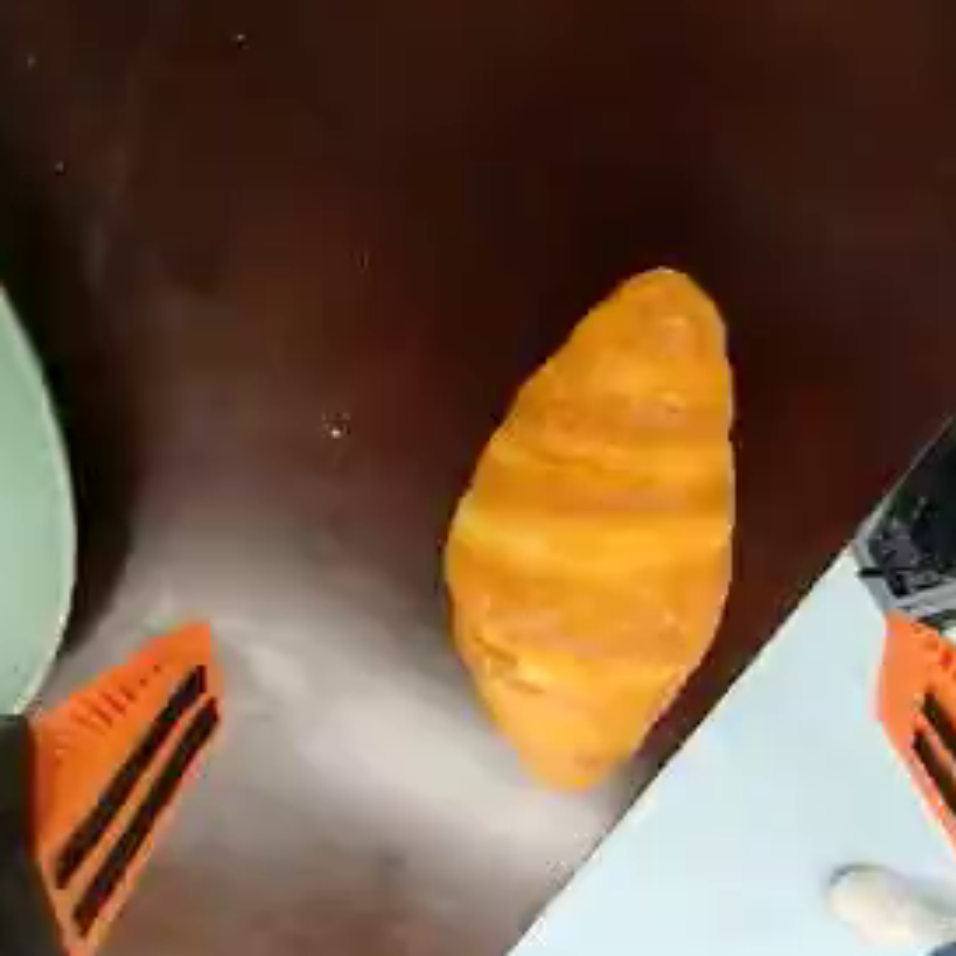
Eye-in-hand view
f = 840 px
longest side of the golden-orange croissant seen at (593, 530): 0.11 m.
